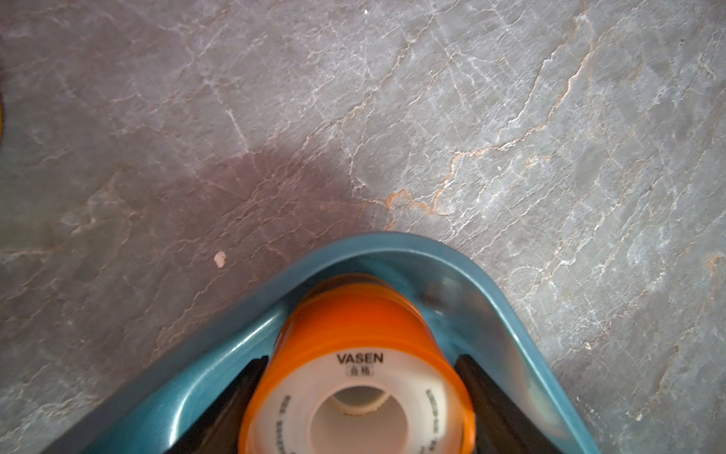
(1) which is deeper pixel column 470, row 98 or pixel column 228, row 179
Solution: Looks like pixel column 470, row 98.
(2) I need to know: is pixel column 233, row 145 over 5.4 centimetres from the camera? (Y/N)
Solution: Y.
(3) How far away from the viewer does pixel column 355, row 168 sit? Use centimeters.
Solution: 14.2 centimetres or so.
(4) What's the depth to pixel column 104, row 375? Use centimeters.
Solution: The camera is 11.6 centimetres from pixel column 104, row 375.
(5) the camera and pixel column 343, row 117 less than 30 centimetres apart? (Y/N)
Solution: Y.
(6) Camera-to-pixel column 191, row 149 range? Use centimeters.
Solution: Maybe 12.6 centimetres.
